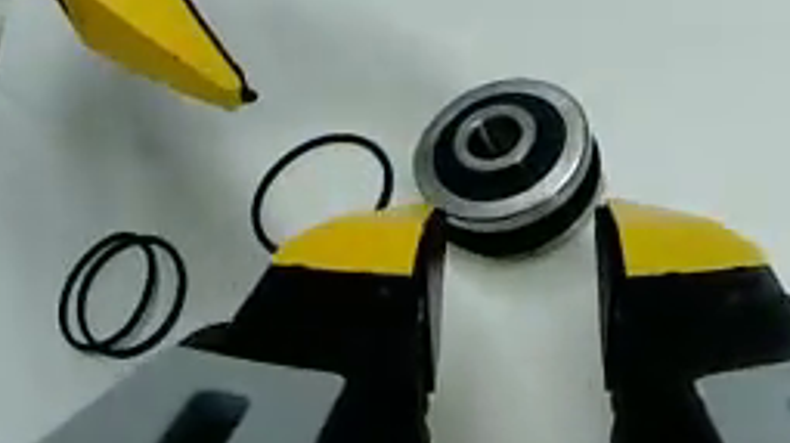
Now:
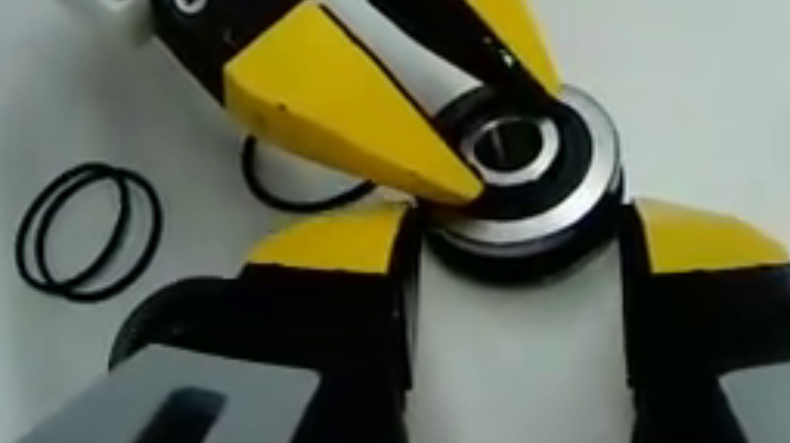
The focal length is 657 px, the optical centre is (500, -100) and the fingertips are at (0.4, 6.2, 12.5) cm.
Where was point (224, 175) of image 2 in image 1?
[237, 230]
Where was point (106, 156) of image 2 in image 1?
[132, 224]
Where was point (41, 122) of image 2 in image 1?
[71, 196]
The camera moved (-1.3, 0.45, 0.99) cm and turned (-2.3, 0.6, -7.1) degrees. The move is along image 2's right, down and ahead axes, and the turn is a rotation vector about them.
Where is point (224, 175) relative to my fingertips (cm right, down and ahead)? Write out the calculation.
Match in image 1: (237, 230)
Lens distortion: too large to triangulate
Depth ≈ 14.8 cm
Right of the camera ≈ -7.1 cm
Down from the camera ≈ 7.1 cm
Offset = (right, down, depth) − fingertips = (-7.1, 7.1, 14.8) − (0.4, 6.2, 12.5) = (-7.5, 0.9, 2.3) cm
Would closing now pinch that exact spot? no
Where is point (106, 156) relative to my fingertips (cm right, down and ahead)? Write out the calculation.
Match in image 1: (132, 224)
Lens distortion: too large to triangulate
Depth ≈ 15.7 cm
Right of the camera ≈ -11.5 cm
Down from the camera ≈ 7.5 cm
Offset = (right, down, depth) − fingertips = (-11.5, 7.5, 15.7) − (0.4, 6.2, 12.5) = (-11.9, 1.3, 3.2) cm
Would closing now pinch that exact spot? no
